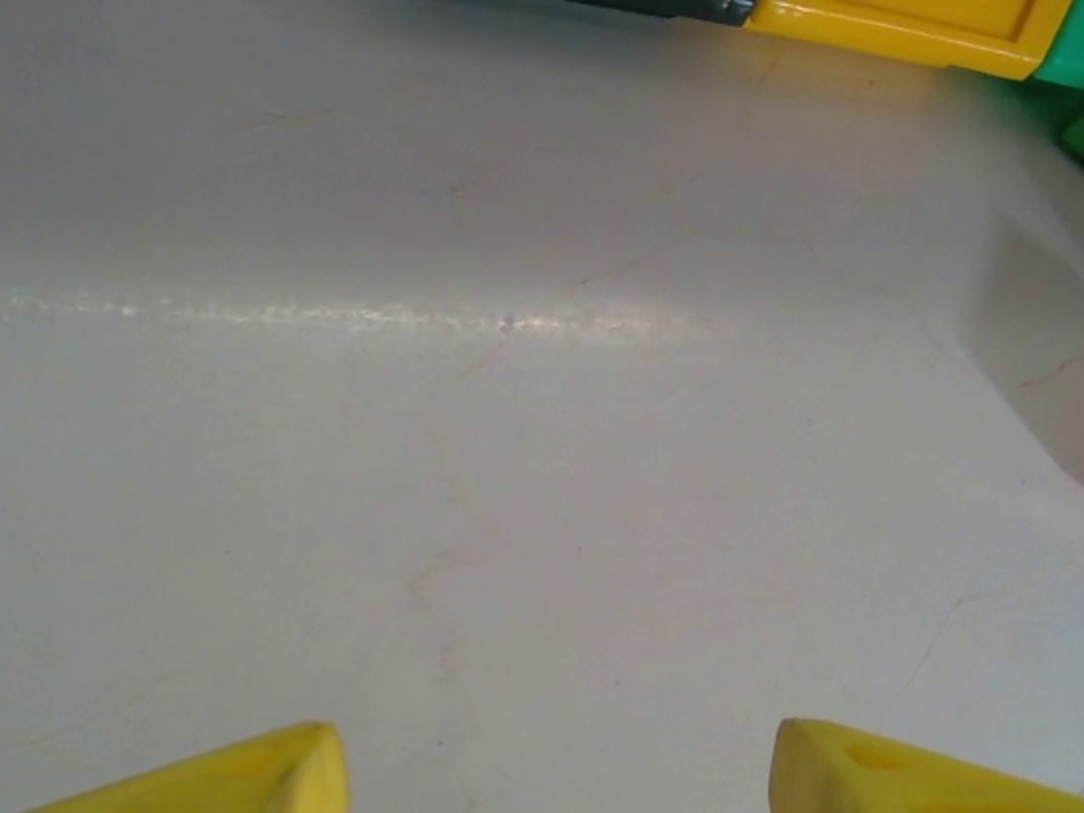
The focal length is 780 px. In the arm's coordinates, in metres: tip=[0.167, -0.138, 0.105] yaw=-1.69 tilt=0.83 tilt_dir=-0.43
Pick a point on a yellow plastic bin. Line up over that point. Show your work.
Yellow plastic bin: at (1000, 38)
Where the gripper would land: (427, 752)
Error right in the image ≈ 0.188 m
Error up in the image ≈ 0.237 m
Image right, in the arm's axes = (cos(yaw), sin(yaw)) = (cos(-1.69), sin(-1.69)) = (-0.119, -0.993)
Image up, in the arm's axes = (-sin(yaw), cos(yaw)) = (0.993, -0.119)
Move = error right × image right + error up × image up = 0.188 × (-0.119, -0.993) + 0.237 × (0.993, -0.119) = (0.213, -0.215) m
Goal = tip + move = (0.167, -0.138) + (0.213, -0.215) = (0.380, -0.353) m
Distance to move = √(0.213² + (-0.215)²) = 0.303 m
Lined up to begin with (within 0.02 m)? 0.303 ≥ 0.02, so no
